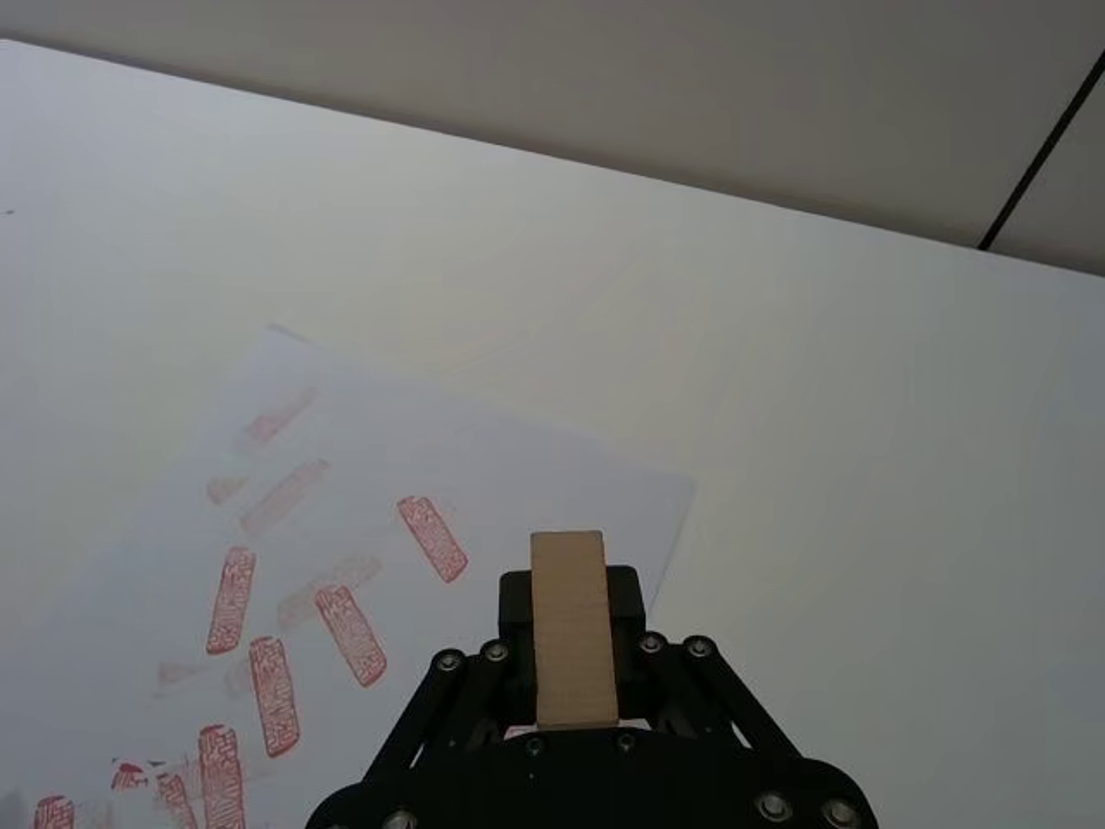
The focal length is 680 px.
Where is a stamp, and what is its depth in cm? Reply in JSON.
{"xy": [351, 631], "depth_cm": 24.7}
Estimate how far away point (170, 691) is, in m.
0.24
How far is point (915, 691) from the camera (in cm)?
23.6
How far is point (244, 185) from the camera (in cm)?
37.4
